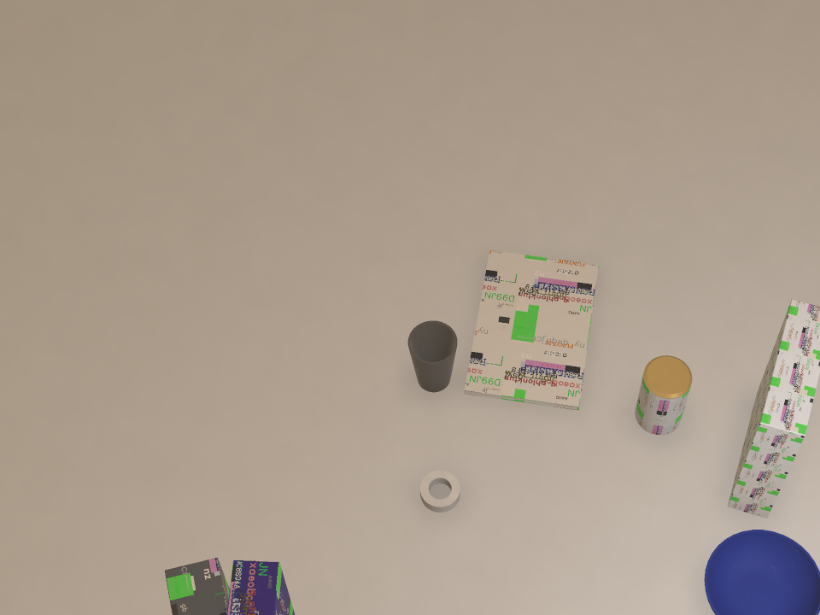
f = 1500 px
Which of the box at (779, 412) and the cup at (433, 348) is the camera farther from?
Options: the box | the cup
the cup
Depth estimate for point (799, 294), please.
Options: 130 cm | 223 cm | 383 cm | 76 cm
223 cm
Under 100 cm from the camera, point (534, 378)?
Options: Yes | No
No
The book at (532, 330): less than 500 cm from camera?
Options: Yes | No
Yes
Checking: how far is the can at (663, 395) from the box at (779, 412)?
Options: 46 cm | 21 cm
21 cm
